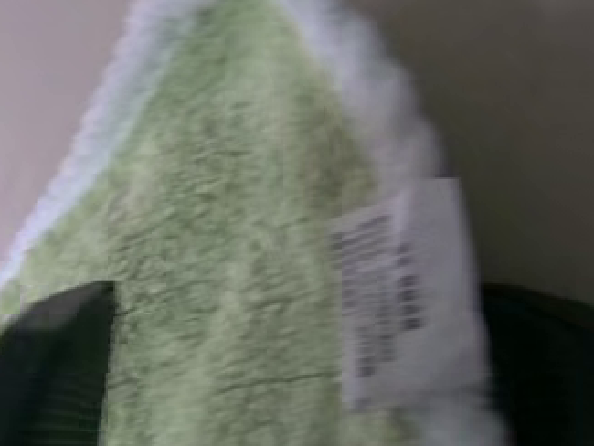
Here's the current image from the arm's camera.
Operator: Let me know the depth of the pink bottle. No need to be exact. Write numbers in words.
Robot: not visible
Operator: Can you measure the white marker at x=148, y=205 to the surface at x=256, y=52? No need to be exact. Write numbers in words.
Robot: not in this picture
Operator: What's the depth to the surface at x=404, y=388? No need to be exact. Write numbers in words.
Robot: eight centimetres
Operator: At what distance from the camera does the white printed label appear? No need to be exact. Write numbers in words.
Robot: eight centimetres
